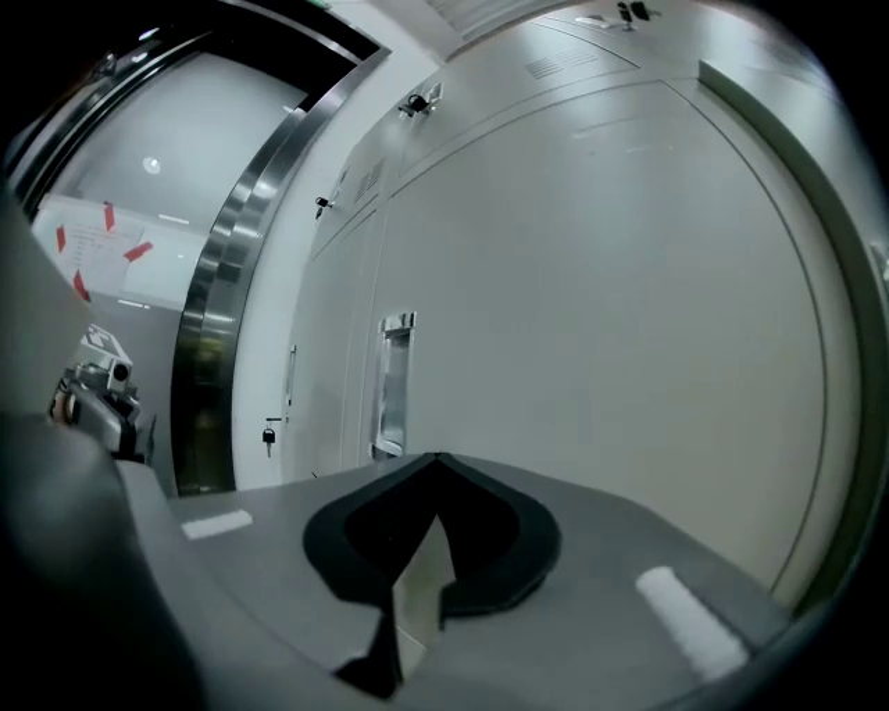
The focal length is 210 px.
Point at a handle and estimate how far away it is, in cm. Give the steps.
Pixel: (392, 383)
Edge pixels: (388, 455), (398, 314)
Span in pixels = sqrt((398 - 388)^2 + (455 - 314)^2) = 141 px
Physical span: about 10.2 cm
Distance = focal length * physical span / span in pixels = 210 * 10.2 / 141 = 15.2 cm
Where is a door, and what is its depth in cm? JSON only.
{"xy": [596, 277], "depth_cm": 7.4}
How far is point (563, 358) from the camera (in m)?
0.079
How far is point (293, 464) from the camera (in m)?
0.279
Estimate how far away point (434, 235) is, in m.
0.141
